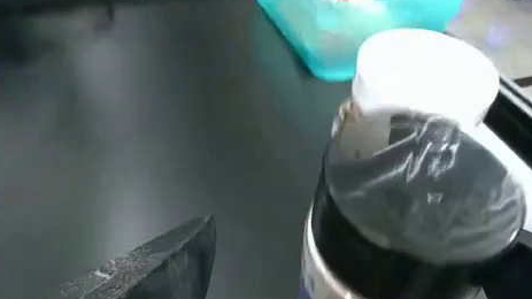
- What's the z-distance of the purple-labelled jar at pixel <410, 266> from the camera in m? Answer in JSON.
- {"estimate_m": 0.070}
- State the lateral offset of the purple-labelled jar at pixel <410, 266> with respect to the gripper tips. Measure in m. Answer in JSON. Use signs: + is right.
- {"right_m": 0.007}
